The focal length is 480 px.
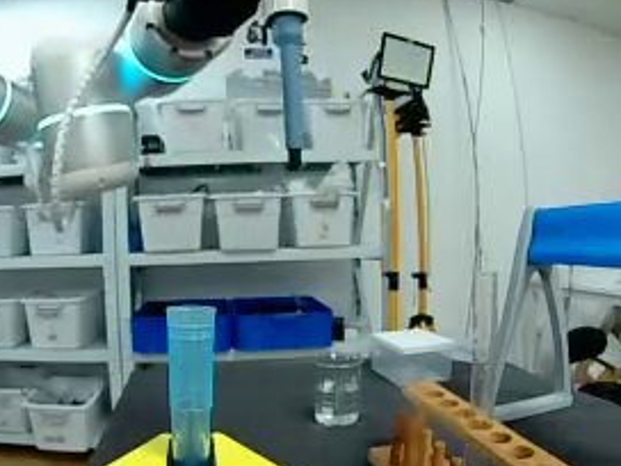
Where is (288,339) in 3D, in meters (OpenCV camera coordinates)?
(-0.084, 0.441, 1.988)

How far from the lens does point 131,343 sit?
6.248 feet

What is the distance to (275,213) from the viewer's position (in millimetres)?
1967

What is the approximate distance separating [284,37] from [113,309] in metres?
1.876

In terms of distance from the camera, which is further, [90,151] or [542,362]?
[542,362]

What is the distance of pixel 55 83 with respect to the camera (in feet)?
1.362

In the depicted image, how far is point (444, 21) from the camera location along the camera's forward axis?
2889 mm

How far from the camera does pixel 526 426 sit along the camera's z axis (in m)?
0.540

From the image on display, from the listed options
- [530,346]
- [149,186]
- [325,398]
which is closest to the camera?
[325,398]

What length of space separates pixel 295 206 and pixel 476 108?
5.243 feet

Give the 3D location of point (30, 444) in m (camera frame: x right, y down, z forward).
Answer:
(-1.327, 1.045, 1.901)

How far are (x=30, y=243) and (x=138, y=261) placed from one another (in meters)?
0.523

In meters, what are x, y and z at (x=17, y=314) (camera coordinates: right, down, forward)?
(-1.288, 0.356, 1.829)

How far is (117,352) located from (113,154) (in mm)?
1673

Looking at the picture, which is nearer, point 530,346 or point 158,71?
point 158,71

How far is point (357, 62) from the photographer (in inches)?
107.45

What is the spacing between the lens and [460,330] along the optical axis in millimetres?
2797

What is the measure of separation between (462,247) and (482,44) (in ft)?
4.426

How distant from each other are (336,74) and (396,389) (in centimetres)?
228.1

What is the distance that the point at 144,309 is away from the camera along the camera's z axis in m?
2.251

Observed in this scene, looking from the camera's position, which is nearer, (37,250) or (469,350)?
(469,350)

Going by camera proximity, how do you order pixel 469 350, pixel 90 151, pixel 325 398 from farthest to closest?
1. pixel 469 350
2. pixel 325 398
3. pixel 90 151

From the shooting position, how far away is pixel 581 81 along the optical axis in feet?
10.410
